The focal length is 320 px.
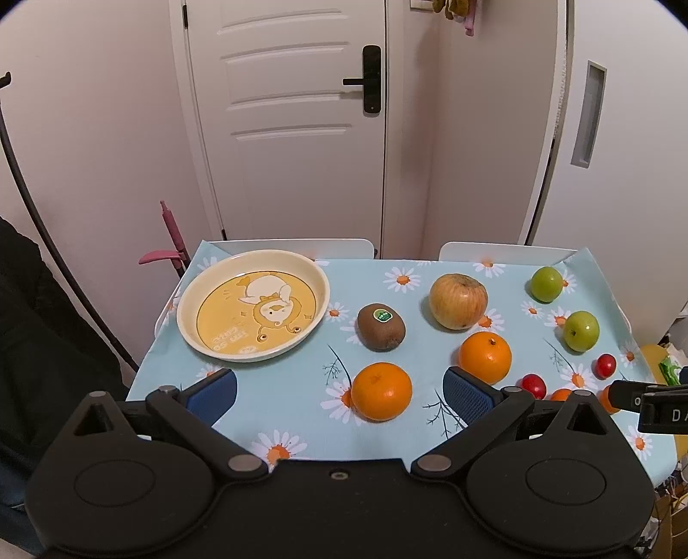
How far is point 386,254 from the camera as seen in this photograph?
1.576 meters

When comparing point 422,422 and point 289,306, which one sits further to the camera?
point 289,306

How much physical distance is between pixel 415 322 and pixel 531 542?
15.04 inches

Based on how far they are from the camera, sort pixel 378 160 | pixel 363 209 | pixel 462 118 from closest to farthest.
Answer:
pixel 462 118
pixel 378 160
pixel 363 209

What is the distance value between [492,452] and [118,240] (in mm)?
1072

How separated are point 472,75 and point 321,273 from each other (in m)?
0.713

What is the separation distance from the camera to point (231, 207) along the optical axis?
1.419m

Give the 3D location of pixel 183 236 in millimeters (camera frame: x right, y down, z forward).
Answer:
(-669, -264, 1243)

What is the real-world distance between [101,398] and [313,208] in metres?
1.408

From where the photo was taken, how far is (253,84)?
103.2 centimetres

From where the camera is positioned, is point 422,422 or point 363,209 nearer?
point 422,422

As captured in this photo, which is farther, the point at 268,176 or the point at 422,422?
the point at 268,176

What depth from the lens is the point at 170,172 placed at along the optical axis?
3.524ft

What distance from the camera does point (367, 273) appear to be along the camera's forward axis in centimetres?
48.3

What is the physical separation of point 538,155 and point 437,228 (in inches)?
30.81

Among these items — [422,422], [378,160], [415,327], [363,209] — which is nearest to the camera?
[422,422]

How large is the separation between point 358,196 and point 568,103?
41.86 inches

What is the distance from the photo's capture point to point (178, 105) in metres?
1.031

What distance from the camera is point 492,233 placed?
68.2 centimetres

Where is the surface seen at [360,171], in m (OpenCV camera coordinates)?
(0.088, -0.533, 1.285)

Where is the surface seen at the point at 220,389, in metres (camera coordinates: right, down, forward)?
(-0.053, 0.041, 0.132)

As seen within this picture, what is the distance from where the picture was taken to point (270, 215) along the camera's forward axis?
1.447 meters

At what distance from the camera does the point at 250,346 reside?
1.236 ft
